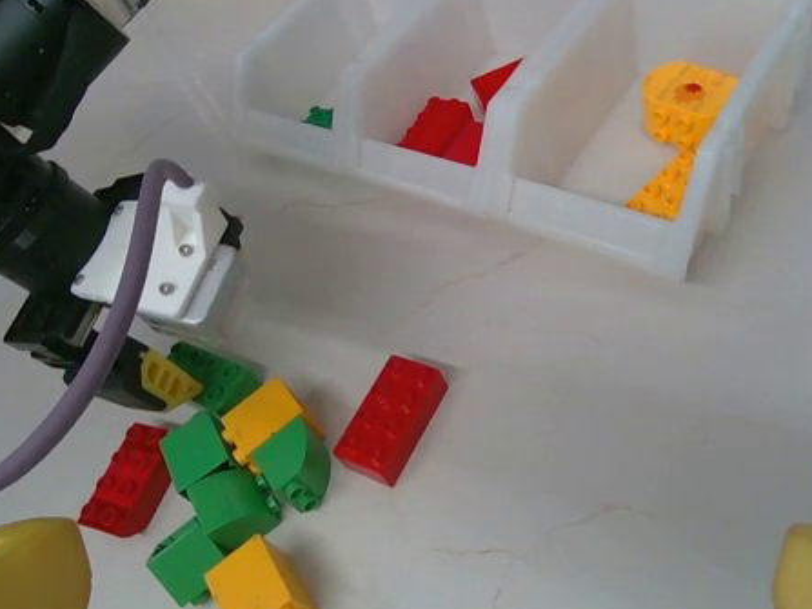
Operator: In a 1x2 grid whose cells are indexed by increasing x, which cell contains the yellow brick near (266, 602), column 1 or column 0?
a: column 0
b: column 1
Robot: a: column 0
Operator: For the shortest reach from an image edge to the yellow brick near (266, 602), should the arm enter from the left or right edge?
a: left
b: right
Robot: a: left
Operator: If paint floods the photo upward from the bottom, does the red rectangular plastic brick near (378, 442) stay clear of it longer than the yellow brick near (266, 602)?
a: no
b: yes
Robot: b: yes
